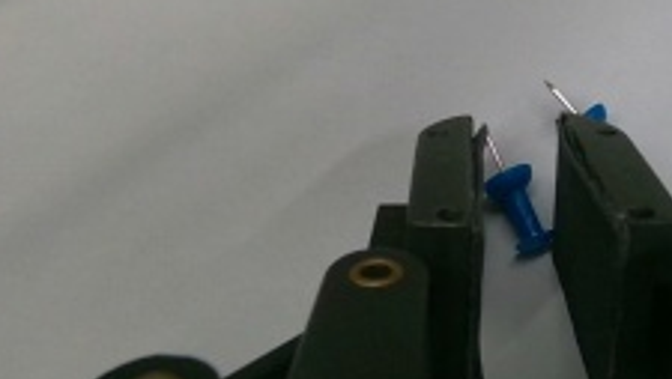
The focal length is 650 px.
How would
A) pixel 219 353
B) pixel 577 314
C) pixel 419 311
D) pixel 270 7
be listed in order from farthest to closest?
pixel 270 7 → pixel 219 353 → pixel 577 314 → pixel 419 311

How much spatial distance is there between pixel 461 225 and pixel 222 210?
59 mm

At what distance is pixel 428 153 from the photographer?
0.283 feet

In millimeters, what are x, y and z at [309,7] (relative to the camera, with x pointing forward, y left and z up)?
(133, 5, 37)

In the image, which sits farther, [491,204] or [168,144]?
[168,144]

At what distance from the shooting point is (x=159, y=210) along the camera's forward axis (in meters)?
0.123

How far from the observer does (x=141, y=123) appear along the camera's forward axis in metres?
0.130

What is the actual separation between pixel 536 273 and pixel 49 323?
3.20 inches

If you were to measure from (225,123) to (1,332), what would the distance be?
5.0 centimetres

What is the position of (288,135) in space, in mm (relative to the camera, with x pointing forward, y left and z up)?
(123, 8, 10)

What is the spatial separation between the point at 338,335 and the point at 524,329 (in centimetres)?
5.0

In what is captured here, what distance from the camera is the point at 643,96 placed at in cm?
11.2

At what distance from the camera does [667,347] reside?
0.069m

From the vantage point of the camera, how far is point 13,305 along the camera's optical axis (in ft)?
0.400

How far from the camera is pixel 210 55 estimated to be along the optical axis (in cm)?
13.3

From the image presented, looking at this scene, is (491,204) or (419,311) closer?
(419,311)

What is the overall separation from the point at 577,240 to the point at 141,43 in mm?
97

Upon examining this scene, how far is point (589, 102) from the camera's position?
0.114 m

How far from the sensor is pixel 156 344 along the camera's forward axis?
114 millimetres

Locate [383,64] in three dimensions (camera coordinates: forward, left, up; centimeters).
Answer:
(12.5, -0.9, 2.4)

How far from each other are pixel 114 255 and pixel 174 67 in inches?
1.50

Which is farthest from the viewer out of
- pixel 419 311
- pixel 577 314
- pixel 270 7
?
pixel 270 7
